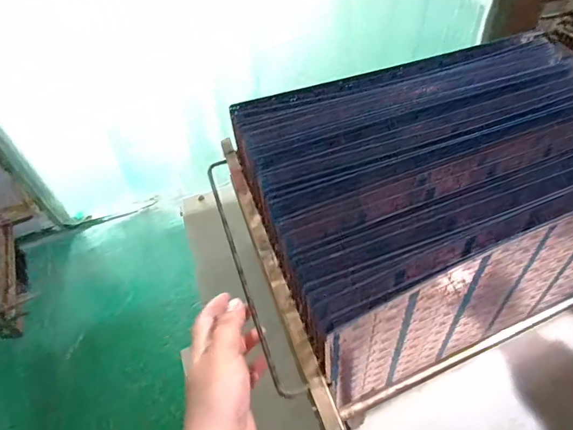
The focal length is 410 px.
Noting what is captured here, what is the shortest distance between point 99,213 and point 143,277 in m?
0.35

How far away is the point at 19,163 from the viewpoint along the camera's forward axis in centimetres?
158.6

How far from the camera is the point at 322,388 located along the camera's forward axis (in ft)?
1.35

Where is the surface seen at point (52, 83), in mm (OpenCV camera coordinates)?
(-803, -466, 1477)

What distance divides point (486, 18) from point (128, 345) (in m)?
2.06

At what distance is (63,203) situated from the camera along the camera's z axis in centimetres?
177.1

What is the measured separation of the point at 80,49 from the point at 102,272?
33.70 inches

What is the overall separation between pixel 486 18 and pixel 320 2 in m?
0.90

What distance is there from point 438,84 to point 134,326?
150.5cm

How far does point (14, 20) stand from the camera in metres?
1.32

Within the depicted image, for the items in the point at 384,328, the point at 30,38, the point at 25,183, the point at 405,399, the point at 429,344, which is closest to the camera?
the point at 384,328

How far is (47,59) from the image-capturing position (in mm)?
1434

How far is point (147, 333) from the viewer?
5.595ft

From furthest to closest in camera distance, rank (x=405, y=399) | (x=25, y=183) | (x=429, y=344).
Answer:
(x=25, y=183) > (x=405, y=399) > (x=429, y=344)

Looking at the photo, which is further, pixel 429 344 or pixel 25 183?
pixel 25 183

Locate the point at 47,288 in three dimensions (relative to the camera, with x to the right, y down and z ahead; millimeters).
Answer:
(-883, 260, 1693)

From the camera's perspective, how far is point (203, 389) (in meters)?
0.36

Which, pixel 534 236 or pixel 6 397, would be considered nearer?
pixel 534 236

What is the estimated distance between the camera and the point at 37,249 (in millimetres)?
1781

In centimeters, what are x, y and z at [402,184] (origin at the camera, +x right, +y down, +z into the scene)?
(13.8, -3.7, 46.6)

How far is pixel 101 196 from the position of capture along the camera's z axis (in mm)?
1792

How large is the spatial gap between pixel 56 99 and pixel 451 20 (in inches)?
64.79
